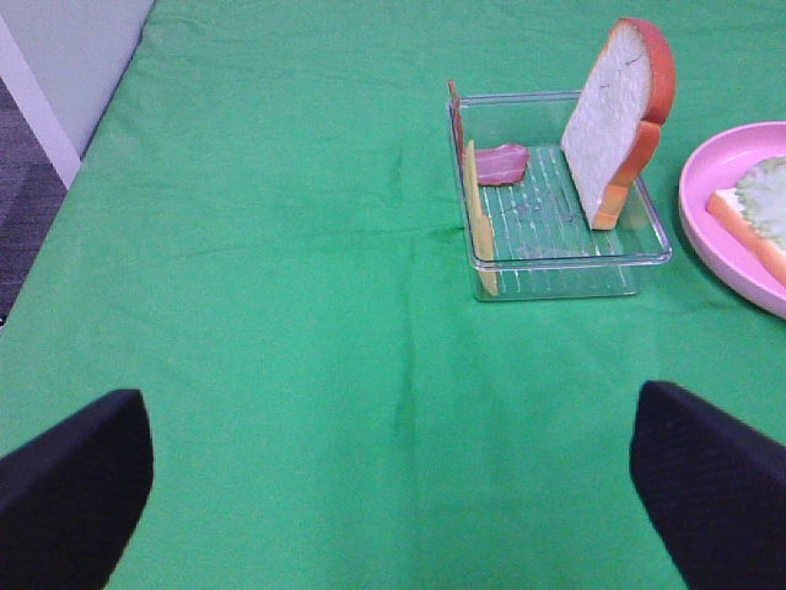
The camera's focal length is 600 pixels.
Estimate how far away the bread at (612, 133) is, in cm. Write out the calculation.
Real size ≈ 13.5 cm
Opposite edges: (581, 202), (659, 30)
Size in pixels = √((659 - 581)² + (202 - 30)²) = 189 px
Depth = focal length × real size / size in pixels = 600 × 13.5 / 189 = 42.9 cm
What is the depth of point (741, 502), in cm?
8.9
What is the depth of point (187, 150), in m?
0.557
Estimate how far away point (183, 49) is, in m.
0.667
